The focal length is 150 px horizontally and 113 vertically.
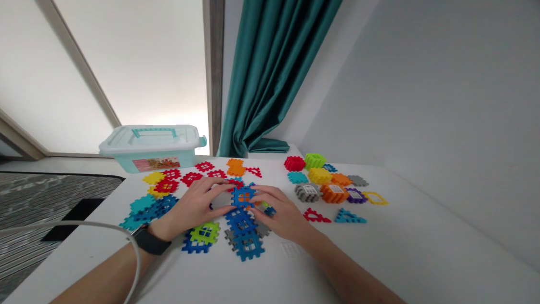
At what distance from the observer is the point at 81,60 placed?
60.9 centimetres

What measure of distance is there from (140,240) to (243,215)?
19.9cm

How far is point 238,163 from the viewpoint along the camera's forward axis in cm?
51.7

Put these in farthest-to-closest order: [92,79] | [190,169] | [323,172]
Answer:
1. [92,79]
2. [323,172]
3. [190,169]

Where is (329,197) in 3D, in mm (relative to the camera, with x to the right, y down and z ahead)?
(150, 158, 442)

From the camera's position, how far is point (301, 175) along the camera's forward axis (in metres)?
0.528

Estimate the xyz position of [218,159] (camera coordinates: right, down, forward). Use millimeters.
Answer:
(-184, 37, 516)

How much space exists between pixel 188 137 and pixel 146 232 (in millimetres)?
308

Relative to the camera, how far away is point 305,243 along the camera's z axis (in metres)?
0.278

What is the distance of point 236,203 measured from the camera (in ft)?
1.011

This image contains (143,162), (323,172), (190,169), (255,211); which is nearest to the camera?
(255,211)

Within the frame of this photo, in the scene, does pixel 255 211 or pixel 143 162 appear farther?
pixel 143 162

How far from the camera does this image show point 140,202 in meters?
0.298

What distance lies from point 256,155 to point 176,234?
826 millimetres

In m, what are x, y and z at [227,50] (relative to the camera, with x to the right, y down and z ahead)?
(-0.221, -0.702, 0.738)

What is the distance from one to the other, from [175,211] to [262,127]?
873mm

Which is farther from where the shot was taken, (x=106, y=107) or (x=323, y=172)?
(x=106, y=107)

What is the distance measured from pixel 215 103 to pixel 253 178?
766 mm

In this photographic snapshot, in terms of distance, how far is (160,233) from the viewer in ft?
0.708

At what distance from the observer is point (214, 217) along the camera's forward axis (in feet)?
0.925

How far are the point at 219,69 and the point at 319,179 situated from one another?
880 mm

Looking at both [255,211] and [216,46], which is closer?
[255,211]

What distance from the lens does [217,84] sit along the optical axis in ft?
2.748
